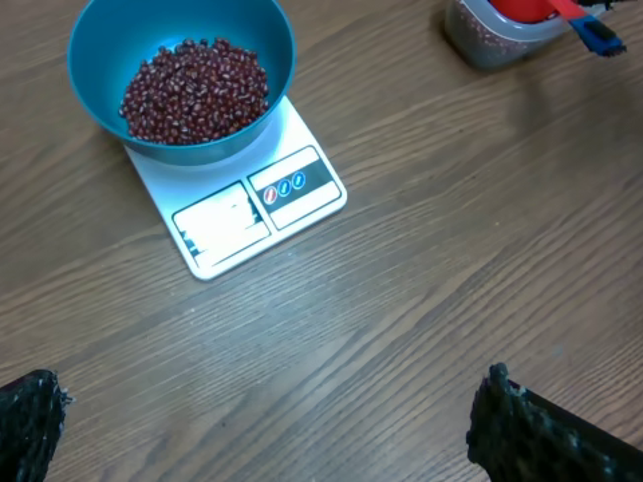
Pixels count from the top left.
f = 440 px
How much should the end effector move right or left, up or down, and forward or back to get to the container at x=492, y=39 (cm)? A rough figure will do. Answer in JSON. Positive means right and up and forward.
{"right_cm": 20, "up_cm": 6, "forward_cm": 37}
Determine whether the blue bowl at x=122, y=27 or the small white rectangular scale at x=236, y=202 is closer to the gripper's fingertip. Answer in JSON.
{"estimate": "small white rectangular scale"}
